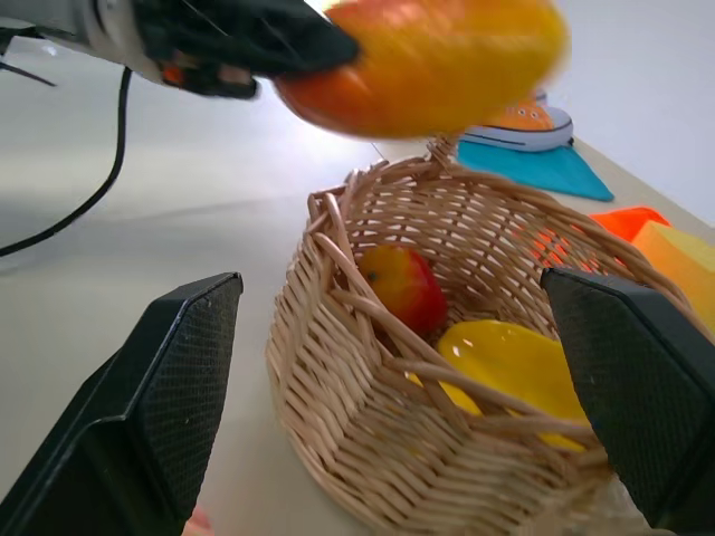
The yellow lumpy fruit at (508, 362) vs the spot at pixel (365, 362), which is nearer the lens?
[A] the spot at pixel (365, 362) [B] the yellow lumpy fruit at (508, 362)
A
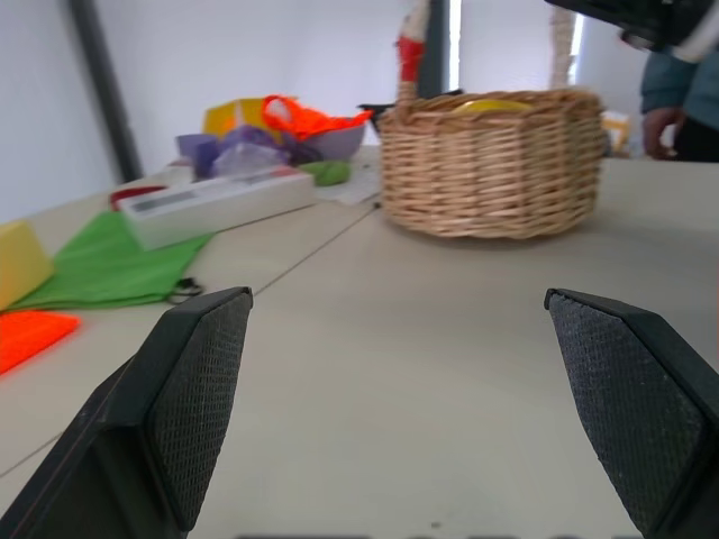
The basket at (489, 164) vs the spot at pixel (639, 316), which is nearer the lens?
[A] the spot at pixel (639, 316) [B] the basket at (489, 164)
A
